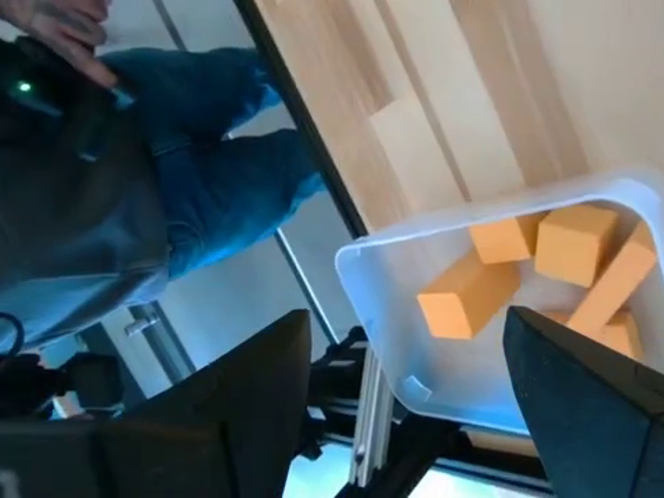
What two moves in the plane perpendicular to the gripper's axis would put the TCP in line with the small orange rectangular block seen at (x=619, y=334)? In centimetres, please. right: 12.1 centimetres, then down: 6.6 centimetres
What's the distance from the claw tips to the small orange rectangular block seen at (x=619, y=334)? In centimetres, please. 17.4 centimetres
